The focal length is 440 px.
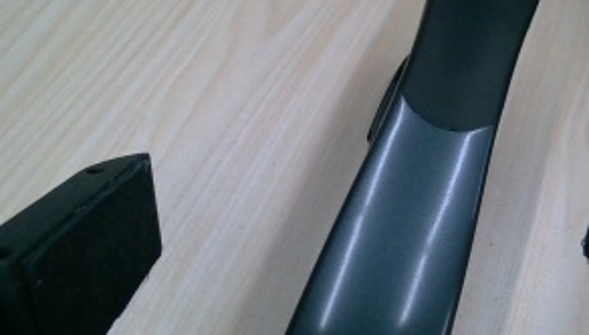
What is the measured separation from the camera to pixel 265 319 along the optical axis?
0.578ft

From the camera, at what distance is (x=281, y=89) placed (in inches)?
8.96

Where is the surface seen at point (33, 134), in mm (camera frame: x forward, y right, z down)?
(224, -124, -16)

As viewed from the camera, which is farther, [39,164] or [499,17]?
[39,164]

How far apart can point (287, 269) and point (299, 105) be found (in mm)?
83

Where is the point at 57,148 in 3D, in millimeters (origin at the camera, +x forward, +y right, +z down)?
(219, -111, -9)

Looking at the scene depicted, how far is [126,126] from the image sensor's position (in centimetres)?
22.3

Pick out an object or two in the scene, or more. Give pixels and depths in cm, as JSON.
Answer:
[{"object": "stapler", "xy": [420, 190], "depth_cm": 10.6}]

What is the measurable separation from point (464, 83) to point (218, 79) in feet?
0.488

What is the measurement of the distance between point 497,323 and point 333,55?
154 millimetres

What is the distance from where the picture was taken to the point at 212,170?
0.685 ft

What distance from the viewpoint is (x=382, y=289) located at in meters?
0.102

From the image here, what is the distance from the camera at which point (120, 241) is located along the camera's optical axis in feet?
0.270

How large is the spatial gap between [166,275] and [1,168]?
0.318 feet

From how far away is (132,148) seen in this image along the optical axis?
21.7 cm

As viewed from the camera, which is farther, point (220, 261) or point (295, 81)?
point (295, 81)

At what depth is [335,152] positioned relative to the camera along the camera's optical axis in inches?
8.24

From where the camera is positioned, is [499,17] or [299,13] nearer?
[499,17]
